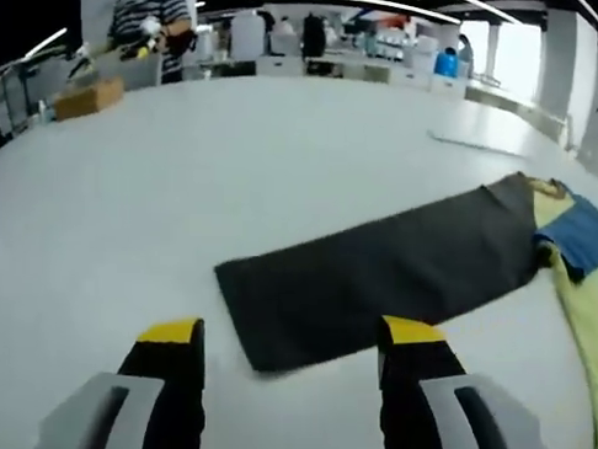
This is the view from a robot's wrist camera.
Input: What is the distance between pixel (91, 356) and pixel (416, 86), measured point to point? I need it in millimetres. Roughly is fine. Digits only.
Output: 2552
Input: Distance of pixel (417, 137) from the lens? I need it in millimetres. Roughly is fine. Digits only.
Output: 415
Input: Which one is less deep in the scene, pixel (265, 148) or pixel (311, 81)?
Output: pixel (265, 148)
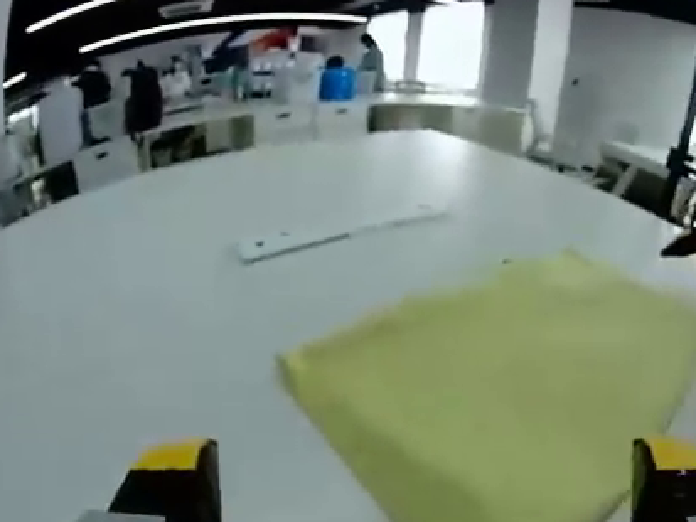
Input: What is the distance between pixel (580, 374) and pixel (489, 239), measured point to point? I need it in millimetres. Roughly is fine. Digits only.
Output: 224
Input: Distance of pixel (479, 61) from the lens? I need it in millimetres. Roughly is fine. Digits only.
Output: 4229
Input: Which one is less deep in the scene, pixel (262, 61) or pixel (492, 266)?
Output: pixel (492, 266)
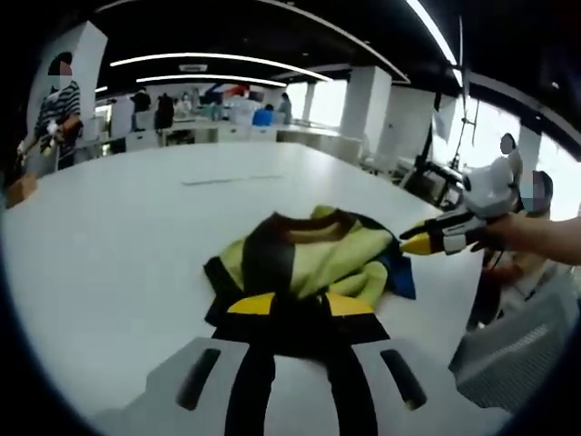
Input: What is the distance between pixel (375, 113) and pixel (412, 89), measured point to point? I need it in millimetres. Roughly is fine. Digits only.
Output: 1323
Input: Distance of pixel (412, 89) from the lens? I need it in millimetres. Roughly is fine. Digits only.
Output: 3269
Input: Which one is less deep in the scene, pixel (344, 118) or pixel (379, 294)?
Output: pixel (379, 294)
